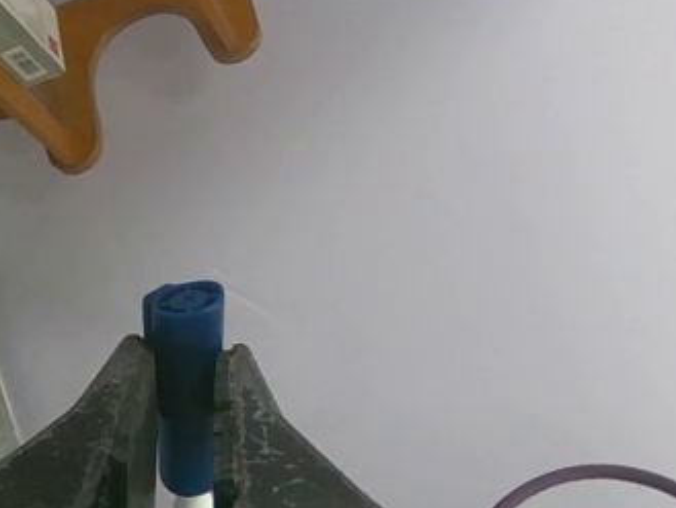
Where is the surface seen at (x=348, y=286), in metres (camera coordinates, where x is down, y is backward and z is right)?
(0.027, -0.742, 0.006)

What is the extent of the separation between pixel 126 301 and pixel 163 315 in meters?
0.65

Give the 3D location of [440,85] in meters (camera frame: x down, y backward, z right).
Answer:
(-0.135, -0.728, 0.080)

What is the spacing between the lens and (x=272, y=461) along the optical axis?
95 millimetres

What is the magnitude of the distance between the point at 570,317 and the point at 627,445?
4.29 inches

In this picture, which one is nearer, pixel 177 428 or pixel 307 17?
pixel 177 428

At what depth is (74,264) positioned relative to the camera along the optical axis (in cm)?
76.7

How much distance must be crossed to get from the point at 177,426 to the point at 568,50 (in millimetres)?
643

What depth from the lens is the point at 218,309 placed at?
136 mm

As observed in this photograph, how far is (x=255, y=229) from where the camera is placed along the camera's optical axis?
748 millimetres

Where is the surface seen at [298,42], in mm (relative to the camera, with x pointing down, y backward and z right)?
(-176, -739, -34)

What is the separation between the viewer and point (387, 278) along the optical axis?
2.422ft

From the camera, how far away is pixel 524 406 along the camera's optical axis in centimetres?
73.1

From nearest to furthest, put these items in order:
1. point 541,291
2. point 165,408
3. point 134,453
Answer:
point 134,453, point 165,408, point 541,291

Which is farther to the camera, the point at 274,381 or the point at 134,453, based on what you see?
the point at 274,381

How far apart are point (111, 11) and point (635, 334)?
478 millimetres

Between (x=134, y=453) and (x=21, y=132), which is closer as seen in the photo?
(x=134, y=453)

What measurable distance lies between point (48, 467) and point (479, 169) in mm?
658

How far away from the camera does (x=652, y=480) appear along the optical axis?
2.369 feet

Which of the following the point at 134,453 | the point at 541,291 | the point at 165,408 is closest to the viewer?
the point at 134,453

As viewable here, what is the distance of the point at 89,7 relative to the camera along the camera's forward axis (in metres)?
0.68

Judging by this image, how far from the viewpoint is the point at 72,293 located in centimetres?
76.8

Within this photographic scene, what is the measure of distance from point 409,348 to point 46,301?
322 millimetres
